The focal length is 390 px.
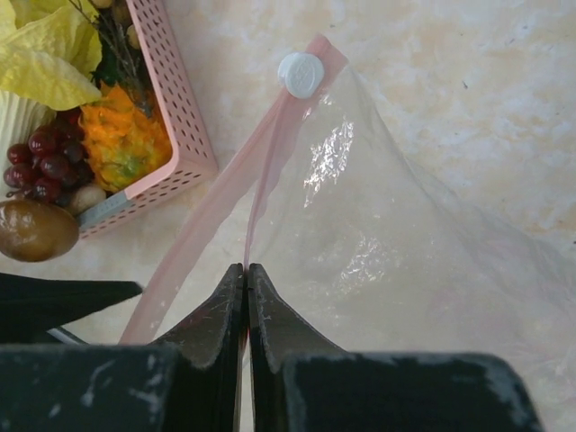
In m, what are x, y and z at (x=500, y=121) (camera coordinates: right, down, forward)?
(0.162, -0.072, 0.309)

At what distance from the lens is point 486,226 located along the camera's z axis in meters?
0.307

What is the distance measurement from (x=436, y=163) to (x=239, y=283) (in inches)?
9.86

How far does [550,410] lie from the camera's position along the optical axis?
284 millimetres

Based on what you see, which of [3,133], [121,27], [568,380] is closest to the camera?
[568,380]

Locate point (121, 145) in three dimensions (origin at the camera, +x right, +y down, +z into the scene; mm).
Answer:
(-142, -60, 319)

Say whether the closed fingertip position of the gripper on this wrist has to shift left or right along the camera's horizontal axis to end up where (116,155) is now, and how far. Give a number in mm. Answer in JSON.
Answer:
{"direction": "left", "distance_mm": 131}

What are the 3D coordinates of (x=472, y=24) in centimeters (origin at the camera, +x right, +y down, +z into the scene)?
(14.7, -15.3, 32.1)

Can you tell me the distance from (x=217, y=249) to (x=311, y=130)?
14.8 cm

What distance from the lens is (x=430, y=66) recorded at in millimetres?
330

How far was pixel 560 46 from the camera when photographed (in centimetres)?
30.0

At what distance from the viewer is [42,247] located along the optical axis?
1.041 ft

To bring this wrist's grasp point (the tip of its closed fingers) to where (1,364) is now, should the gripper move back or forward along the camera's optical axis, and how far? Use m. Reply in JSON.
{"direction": "back", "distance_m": 0.118}

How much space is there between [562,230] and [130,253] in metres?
0.399

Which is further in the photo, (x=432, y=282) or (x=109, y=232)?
(x=109, y=232)

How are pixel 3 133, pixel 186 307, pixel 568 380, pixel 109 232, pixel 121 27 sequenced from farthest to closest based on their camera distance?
pixel 109 232, pixel 186 307, pixel 121 27, pixel 3 133, pixel 568 380

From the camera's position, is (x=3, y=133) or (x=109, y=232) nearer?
(x=3, y=133)

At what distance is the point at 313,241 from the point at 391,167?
9.2cm

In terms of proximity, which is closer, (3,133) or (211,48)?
(3,133)

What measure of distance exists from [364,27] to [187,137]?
0.610 feet

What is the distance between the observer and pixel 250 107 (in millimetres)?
386

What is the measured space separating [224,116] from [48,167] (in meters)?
0.173

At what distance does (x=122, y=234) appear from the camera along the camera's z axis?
17.02 inches

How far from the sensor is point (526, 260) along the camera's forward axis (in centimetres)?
29.6

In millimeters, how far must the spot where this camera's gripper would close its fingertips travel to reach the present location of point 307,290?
213

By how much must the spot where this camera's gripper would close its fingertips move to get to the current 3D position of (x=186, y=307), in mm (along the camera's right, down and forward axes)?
(-90, 74, 249)

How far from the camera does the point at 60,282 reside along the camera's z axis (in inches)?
5.82
